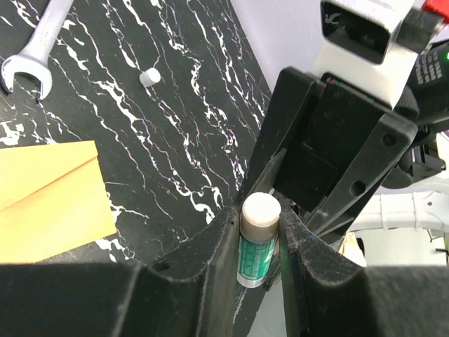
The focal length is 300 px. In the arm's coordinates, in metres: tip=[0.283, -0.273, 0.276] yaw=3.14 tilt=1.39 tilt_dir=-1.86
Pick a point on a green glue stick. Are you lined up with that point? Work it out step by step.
Green glue stick: at (259, 243)
Going straight down, the gripper lands at: (28, 241)
Gap right in the picture ≈ -0.006 m (measured parallel to the ground, though from here the point appears right of the landing spot)
Gap up in the picture ≈ -0.019 m
Picture right, in the arm's axes = (cos(yaw), sin(yaw)) = (cos(3.14), sin(3.14)) = (-1.000, 0.002)
Picture up, in the arm's axes = (-sin(yaw), cos(yaw)) = (-0.002, -1.000)
Move = gap right * picture right + gap up * picture up = -0.006 * (-1.000, 0.002) + (-0.019) * (-0.002, -1.000) = (0.006, 0.019) m
New position = tip + move = (0.283, -0.273) + (0.006, 0.019) = (0.289, -0.254) m
Distance to move = sqrt(0.006^2 + 0.019^2) = 0.01992 m
Lined up (within 0.02 m)? 0.01992 < 0.02, so yes
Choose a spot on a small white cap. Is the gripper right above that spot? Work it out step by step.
Small white cap: at (150, 76)
Going straight down, the gripper lands at: (28, 241)
Gap right in the picture ≈ 0.085 m
Gap up in the picture ≈ 0.230 m
Picture right, in the arm's axes = (cos(yaw), sin(yaw)) = (cos(3.14), sin(3.14)) = (-1.000, 0.002)
Picture up, in the arm's axes = (-sin(yaw), cos(yaw)) = (-0.002, -1.000)
Move = gap right * picture right + gap up * picture up = 0.085 * (-1.000, 0.002) + 0.230 * (-0.002, -1.000) = (-0.085, -0.230) m
New position = tip + move = (0.283, -0.273) + (-0.085, -0.230) = (0.198, -0.503) m
Distance to move = sqrt((-0.085)^2 + (-0.230)^2) = 0.245 m
Lined up (within 0.02 m)? 0.245 >= 0.02, so no
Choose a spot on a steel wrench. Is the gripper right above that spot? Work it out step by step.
Steel wrench: at (31, 53)
Going straight down, the gripper lands at: (28, 241)
Gap right in the picture ≈ -0.043 m
Gap up in the picture ≈ 0.182 m
Picture right, in the arm's axes = (cos(yaw), sin(yaw)) = (cos(3.14), sin(3.14)) = (-1.000, 0.002)
Picture up, in the arm's axes = (-sin(yaw), cos(yaw)) = (-0.002, -1.000)
Move = gap right * picture right + gap up * picture up = -0.043 * (-1.000, 0.002) + 0.182 * (-0.002, -1.000) = (0.043, -0.182) m
New position = tip + move = (0.283, -0.273) + (0.043, -0.182) = (0.326, -0.455) m
Distance to move = sqrt(0.043^2 + (-0.182)^2) = 0.187 m
Lined up (within 0.02 m)? 0.187 >= 0.02, so no
